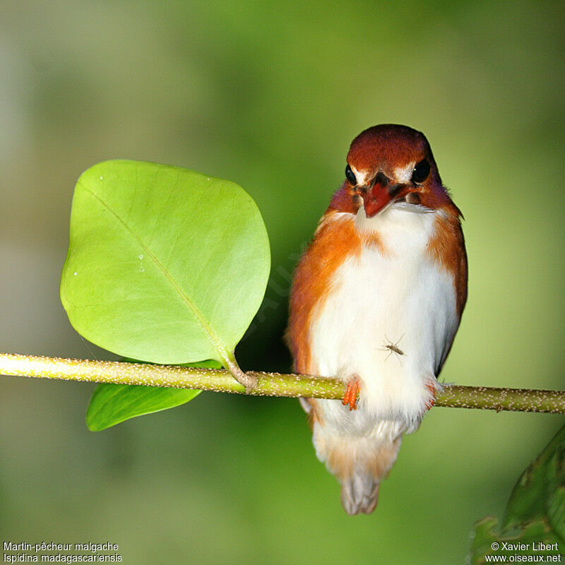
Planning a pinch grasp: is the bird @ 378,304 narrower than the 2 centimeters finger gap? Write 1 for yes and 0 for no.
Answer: 0
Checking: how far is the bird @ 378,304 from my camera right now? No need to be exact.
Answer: About 0.26 meters.
